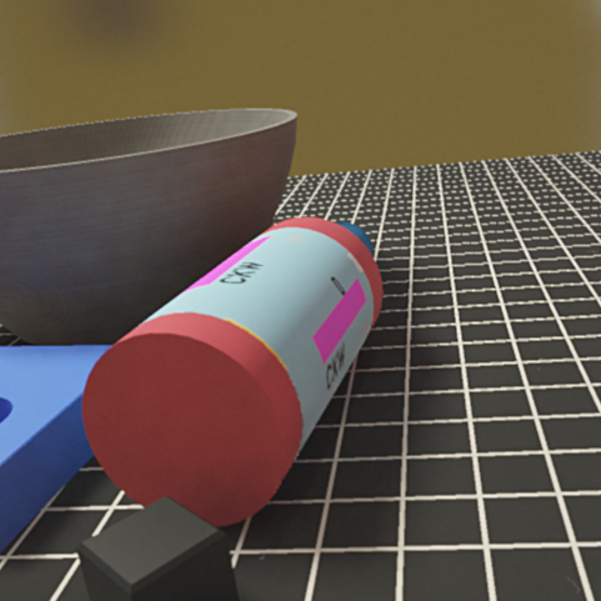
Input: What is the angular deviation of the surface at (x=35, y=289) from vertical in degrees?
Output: 29
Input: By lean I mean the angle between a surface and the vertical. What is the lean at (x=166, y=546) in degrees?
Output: 90
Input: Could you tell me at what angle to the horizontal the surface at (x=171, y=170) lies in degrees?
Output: 80
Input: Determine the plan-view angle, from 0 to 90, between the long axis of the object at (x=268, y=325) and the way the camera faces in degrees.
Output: 21
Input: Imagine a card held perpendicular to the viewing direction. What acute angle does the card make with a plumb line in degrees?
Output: 19
